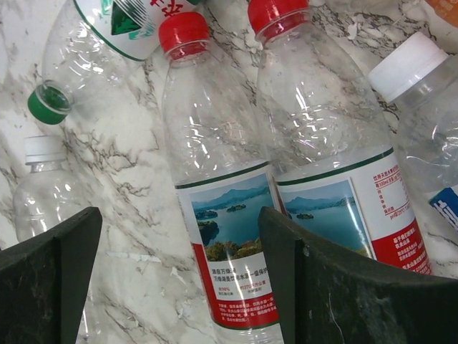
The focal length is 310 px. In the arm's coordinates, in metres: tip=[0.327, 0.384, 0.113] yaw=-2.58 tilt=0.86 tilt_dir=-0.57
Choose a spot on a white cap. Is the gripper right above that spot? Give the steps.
White cap: pixel (418, 56)
Going straight down, the gripper lands at: (204, 199)
Offset right in the image ~ 0.100 m
Offset up in the image ~ 0.071 m
Image right, in the arm's axes = (cos(yaw), sin(yaw)) = (cos(-2.58), sin(-2.58)) = (-0.846, -0.533)
Image up, in the arm's axes = (-sin(yaw), cos(yaw)) = (0.533, -0.846)
Move = offset right * image right + offset up * image up = 0.100 * (-0.846, -0.533) + 0.071 * (0.533, -0.846) = (-0.047, -0.113) m
New position = tip + move = (0.327, 0.384) + (-0.047, -0.113) = (0.280, 0.271) m
Length of the move = sqrt((-0.047)**2 + (-0.113)**2) = 0.122 m
Lined up (within 0.02 m)? 0.122 >= 0.02, so no
